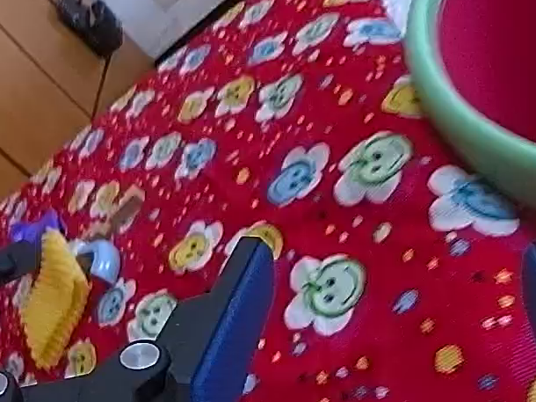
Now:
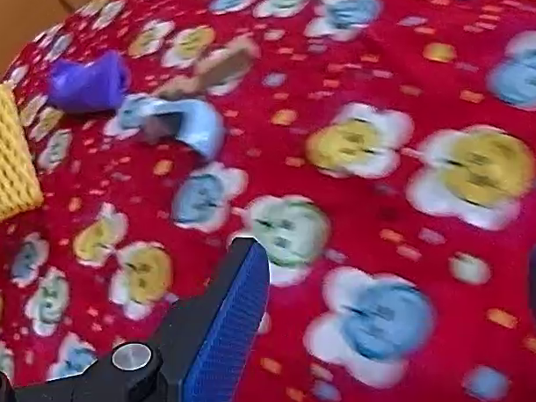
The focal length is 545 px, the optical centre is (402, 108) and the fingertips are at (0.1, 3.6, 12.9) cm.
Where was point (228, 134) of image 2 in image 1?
[126, 259]
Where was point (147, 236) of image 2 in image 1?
[83, 336]
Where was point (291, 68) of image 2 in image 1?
[163, 204]
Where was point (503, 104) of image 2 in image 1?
[271, 205]
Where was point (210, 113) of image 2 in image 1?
[111, 247]
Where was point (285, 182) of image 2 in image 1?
[156, 283]
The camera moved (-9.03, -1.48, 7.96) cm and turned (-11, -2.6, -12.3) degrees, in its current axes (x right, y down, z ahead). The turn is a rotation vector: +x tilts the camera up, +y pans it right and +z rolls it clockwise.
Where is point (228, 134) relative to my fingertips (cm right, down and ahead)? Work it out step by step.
Match in image 1: (126, 259)
Lens distortion: too large to triangulate
Depth by eye ≈ 24.2 cm
Right of the camera ≈ -8.0 cm
Down from the camera ≈ 1.2 cm
From the fingertips = (right, down, depth) - fingertips = (-8.0, 1.2, 24.2) - (0.1, 3.6, 12.9) = (-8.1, -2.4, 11.3) cm
Would closing now pinch that exact spot? no
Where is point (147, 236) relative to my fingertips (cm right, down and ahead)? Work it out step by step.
Match in image 1: (83, 336)
Lens distortion: too large to triangulate
Depth by eye ≈ 22.0 cm
Right of the camera ≈ -11.4 cm
Down from the camera ≈ 5.7 cm
From the fingertips = (right, down, depth) - fingertips = (-11.4, 5.7, 22.0) - (0.1, 3.6, 12.9) = (-11.5, 2.1, 9.1) cm
Would closing now pinch that exact spot? no
